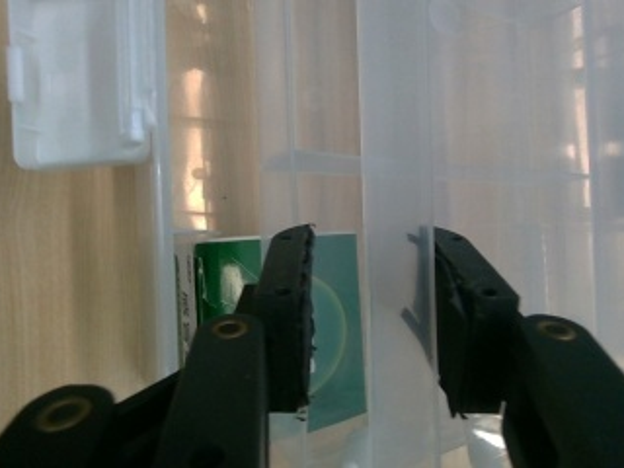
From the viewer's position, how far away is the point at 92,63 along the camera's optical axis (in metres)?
0.155

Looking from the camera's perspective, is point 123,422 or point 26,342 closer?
point 123,422

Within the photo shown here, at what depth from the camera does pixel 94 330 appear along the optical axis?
0.214 meters

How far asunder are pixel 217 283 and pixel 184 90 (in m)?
0.133

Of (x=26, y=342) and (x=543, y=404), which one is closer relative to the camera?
(x=543, y=404)

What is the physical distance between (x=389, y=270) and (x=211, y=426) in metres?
0.055

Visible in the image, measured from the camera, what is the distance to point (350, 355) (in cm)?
18.8

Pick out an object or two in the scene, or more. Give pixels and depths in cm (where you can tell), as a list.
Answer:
- clear inner tray wall (394,195)
- green-printed label (340,322): 18.7 cm

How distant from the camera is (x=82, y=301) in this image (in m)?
0.212

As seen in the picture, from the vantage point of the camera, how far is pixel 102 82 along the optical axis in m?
0.150

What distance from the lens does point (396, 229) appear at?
0.097 metres

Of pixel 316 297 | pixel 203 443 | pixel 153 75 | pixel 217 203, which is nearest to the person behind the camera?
pixel 203 443

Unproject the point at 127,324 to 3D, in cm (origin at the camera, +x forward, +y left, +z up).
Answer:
(22.2, 9.5, -4.7)

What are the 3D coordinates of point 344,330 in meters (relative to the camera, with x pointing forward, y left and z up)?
(0.188, -0.014, -0.043)

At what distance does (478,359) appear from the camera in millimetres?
77

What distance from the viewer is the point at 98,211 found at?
0.217m

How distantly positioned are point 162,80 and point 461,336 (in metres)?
0.118

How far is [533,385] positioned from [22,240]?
21.8 cm
